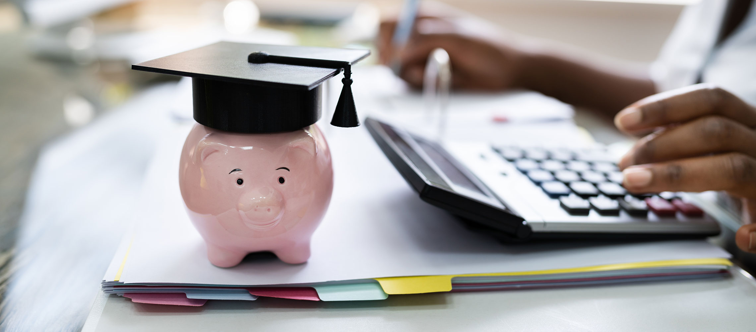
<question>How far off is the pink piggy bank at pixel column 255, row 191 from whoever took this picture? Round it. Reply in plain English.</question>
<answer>In this image, the depth of the pink piggy bank at pixel column 255, row 191 is roughly 10 in.</answer>
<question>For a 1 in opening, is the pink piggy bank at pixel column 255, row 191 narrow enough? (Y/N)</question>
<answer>N.</answer>
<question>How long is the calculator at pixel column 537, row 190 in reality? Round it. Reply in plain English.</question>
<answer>The actual length of the calculator at pixel column 537, row 190 is close to 8 in.</answer>
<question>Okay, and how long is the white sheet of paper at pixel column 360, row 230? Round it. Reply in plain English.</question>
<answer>The estimate for the length of the white sheet of paper at pixel column 360, row 230 is 12 in.</answer>
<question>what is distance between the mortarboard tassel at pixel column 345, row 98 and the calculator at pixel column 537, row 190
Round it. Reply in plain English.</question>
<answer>The mortarboard tassel at pixel column 345, row 98 and the calculator at pixel column 537, row 190 are 5 in apart.</answer>
